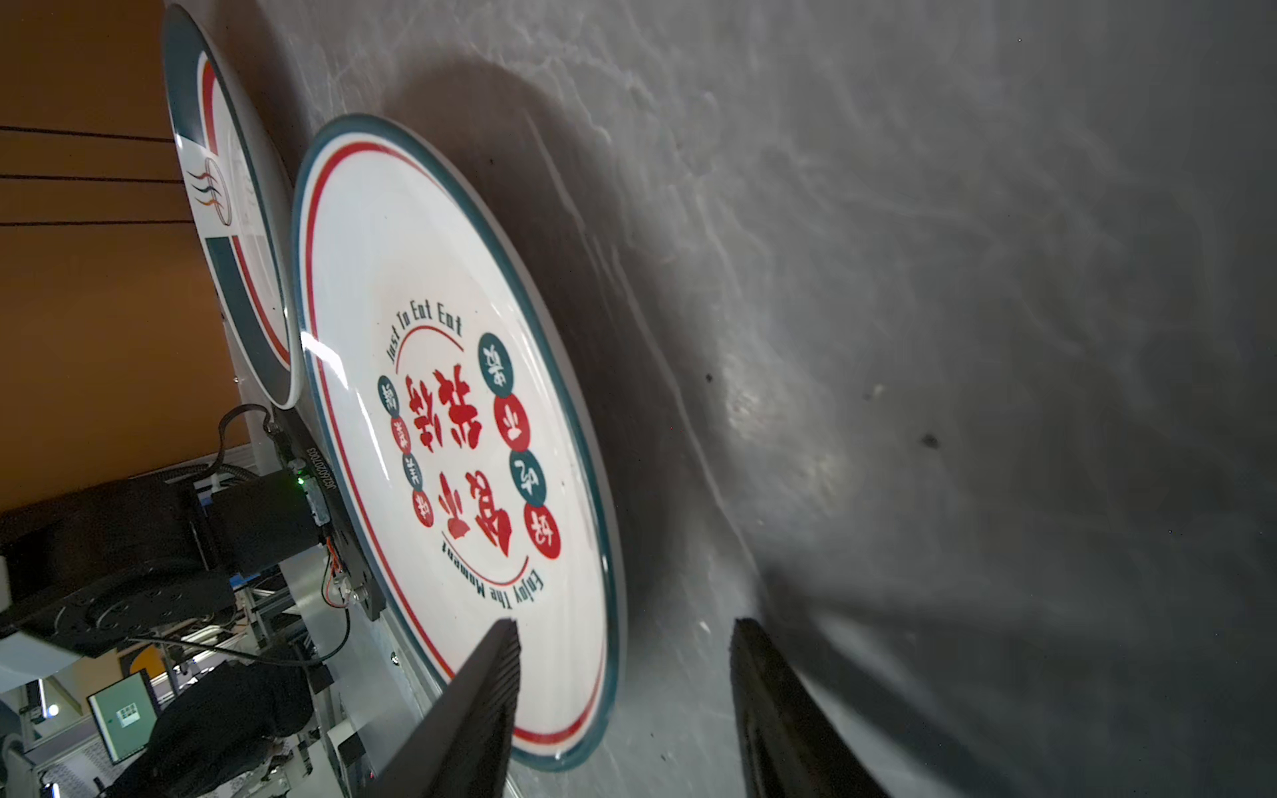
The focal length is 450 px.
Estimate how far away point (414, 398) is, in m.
0.180
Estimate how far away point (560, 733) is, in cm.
13.1
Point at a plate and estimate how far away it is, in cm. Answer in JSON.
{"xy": [454, 422], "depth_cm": 16.2}
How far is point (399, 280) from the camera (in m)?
0.156
